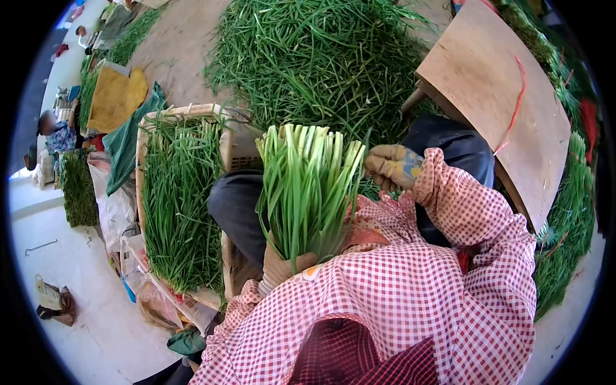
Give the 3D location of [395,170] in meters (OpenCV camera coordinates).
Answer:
(0.128, -0.027, 0.276)

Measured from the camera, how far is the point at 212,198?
14.37 inches

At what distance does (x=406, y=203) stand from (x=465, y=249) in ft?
0.54

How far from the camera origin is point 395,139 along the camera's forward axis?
0.69 meters

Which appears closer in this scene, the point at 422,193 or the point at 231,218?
the point at 422,193

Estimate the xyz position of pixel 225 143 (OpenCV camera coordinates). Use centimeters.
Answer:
(-21.1, -11.2, 45.0)

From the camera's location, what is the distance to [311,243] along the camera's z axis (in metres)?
0.31

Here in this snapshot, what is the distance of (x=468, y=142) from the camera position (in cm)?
27.6

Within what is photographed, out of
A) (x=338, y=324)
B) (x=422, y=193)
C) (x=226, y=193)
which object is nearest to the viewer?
(x=338, y=324)

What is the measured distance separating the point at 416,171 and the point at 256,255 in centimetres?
33.4

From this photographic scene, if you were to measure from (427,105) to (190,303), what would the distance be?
53.44 inches

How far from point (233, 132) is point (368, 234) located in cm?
39.2

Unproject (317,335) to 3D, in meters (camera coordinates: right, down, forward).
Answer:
(0.007, 0.143, 0.152)

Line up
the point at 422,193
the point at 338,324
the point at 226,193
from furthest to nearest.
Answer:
the point at 226,193
the point at 422,193
the point at 338,324

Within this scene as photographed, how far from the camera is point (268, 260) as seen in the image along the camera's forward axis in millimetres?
322

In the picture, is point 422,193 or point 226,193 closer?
point 422,193

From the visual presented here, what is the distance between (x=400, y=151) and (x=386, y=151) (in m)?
0.02

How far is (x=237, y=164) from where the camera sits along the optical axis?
561 mm

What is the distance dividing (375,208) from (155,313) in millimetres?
1148

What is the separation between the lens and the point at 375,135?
0.65 metres

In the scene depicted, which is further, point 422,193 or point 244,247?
point 244,247

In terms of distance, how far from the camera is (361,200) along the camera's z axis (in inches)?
22.83

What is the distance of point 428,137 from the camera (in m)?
0.41
